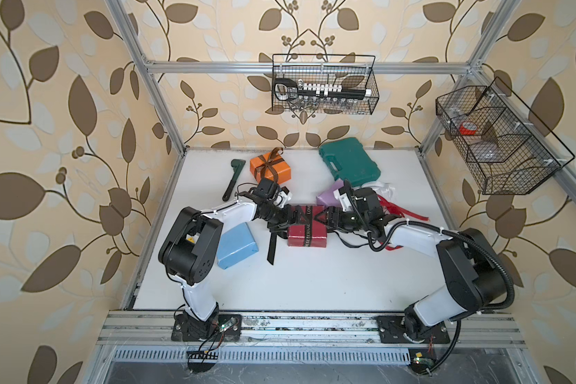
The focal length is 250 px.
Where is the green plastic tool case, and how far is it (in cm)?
(348, 160), 112.3 cm
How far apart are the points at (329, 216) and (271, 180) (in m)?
0.22
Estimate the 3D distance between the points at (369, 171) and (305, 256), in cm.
44.9
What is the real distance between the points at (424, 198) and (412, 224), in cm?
51.5
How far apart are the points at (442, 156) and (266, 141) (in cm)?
80.4
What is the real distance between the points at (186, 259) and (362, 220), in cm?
46.3
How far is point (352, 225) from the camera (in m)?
0.78
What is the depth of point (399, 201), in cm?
103.4
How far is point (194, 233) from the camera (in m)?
0.54
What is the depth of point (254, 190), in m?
0.77
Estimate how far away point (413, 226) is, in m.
0.60
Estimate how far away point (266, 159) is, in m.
1.08
